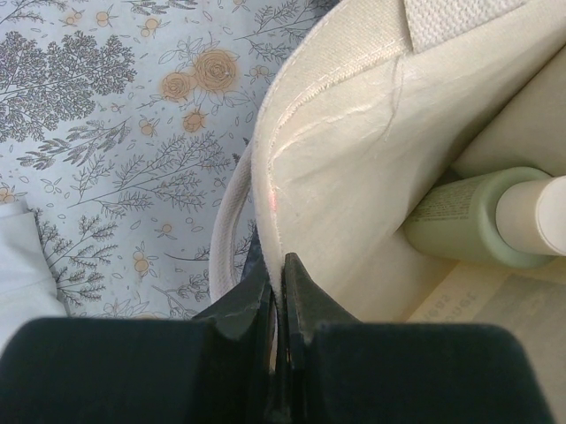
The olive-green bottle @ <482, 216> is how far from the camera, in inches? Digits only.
8.9
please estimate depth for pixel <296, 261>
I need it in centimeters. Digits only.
12.8
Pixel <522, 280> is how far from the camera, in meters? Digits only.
0.278
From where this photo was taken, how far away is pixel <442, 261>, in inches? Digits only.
13.6
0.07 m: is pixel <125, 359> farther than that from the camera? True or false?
false
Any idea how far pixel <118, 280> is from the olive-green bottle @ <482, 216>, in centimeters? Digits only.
31.0
